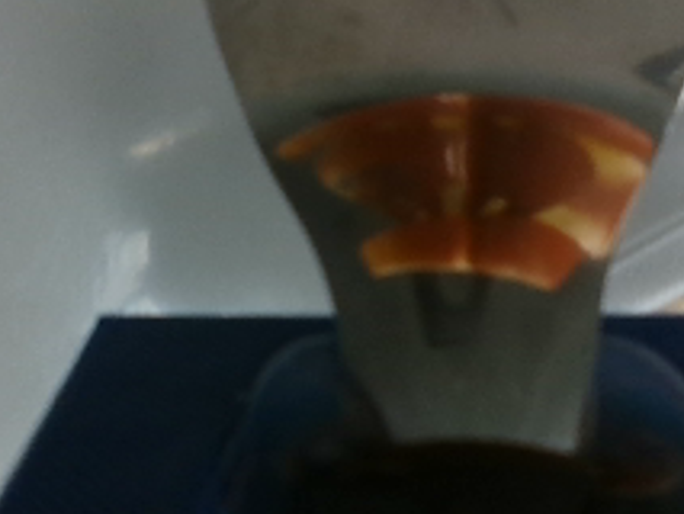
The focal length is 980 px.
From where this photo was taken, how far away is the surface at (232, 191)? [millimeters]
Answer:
141 mm
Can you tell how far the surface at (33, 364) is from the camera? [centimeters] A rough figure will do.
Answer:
15 cm
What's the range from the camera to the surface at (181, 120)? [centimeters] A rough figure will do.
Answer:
14 cm
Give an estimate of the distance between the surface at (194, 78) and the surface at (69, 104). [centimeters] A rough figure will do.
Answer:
2 cm
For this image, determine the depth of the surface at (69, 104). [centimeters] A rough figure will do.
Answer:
14 cm
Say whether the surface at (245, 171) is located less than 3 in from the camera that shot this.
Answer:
no
